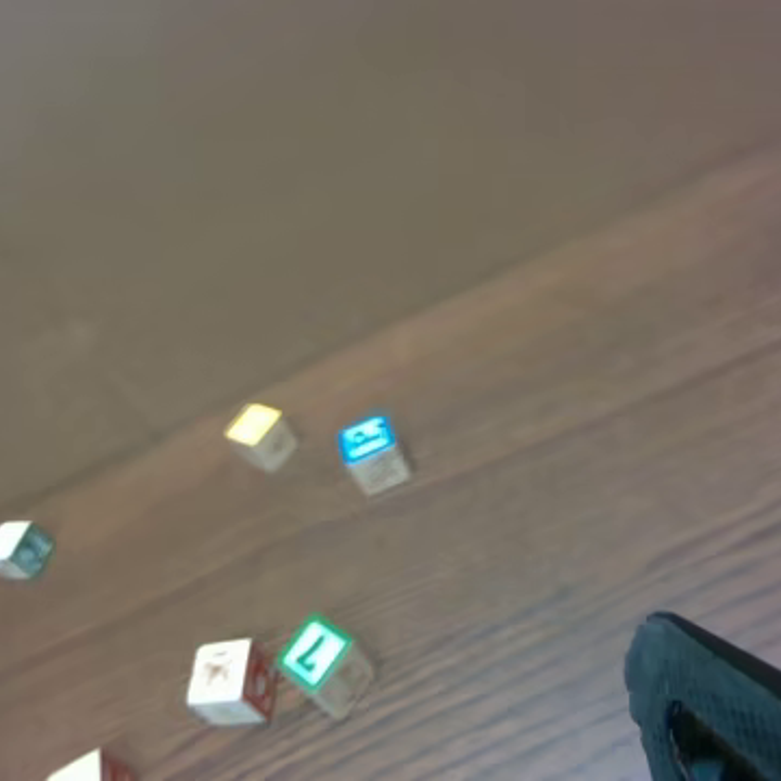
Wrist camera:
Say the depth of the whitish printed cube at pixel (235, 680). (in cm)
33.4 cm.
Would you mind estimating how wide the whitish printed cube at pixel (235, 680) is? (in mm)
43 mm.
